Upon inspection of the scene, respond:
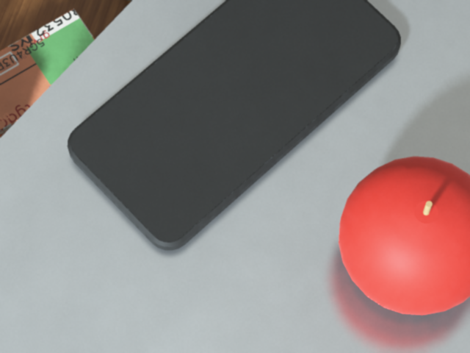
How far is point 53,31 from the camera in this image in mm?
1369

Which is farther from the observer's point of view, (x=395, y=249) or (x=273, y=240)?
(x=273, y=240)

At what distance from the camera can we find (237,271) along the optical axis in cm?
70.9

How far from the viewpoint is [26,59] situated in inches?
53.53

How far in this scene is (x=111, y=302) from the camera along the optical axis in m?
0.704

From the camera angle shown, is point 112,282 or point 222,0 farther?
point 222,0

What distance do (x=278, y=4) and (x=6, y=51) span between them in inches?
25.77

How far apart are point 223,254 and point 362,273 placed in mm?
73

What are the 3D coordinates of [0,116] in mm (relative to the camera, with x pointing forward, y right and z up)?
(1342, -193, 49)

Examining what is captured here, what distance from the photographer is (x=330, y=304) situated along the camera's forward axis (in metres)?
0.704

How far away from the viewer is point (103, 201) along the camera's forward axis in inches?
28.31

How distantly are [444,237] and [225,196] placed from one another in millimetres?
107

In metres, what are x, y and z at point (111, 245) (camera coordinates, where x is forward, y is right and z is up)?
(0.712, -0.054, -0.030)

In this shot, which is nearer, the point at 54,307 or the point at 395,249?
the point at 395,249

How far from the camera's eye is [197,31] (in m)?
0.738

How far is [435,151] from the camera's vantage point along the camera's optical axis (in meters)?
0.727

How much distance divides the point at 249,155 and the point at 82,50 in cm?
66.6
